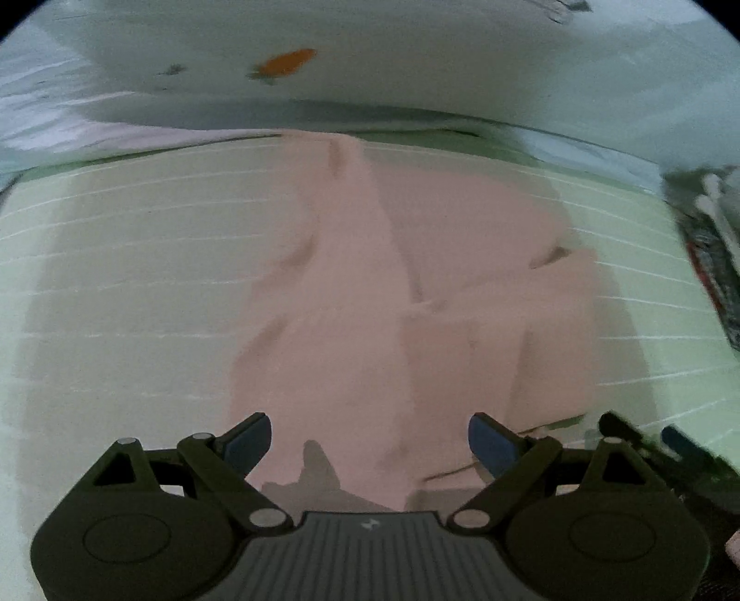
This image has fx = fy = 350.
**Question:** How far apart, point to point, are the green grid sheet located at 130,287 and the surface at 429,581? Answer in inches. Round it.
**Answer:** Looks like 11 in.

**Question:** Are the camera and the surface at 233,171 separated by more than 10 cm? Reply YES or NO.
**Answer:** YES.

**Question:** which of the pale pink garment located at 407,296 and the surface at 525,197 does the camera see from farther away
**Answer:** The surface at 525,197 sits farther back.

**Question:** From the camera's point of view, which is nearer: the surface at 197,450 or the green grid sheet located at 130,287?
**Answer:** The surface at 197,450.

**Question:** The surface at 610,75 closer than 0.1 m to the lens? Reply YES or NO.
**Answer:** NO.

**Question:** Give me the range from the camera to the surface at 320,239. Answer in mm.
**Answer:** Somewhere near 252 mm.

